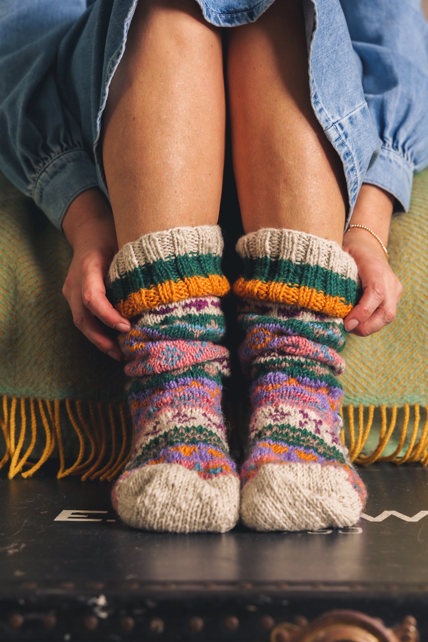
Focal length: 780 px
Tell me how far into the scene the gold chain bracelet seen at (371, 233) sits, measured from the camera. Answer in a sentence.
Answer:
From where the picture was taken, the gold chain bracelet seen at (371, 233) is about 79.1 centimeters away.
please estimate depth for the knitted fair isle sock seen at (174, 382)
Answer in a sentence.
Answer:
Along the camera's viewing axis, the knitted fair isle sock seen at (174, 382) is 65.9 centimeters out.
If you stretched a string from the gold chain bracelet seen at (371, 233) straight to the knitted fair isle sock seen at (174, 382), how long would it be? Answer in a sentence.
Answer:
The direct distance between the gold chain bracelet seen at (371, 233) and the knitted fair isle sock seen at (174, 382) works out to 27.2 centimeters.
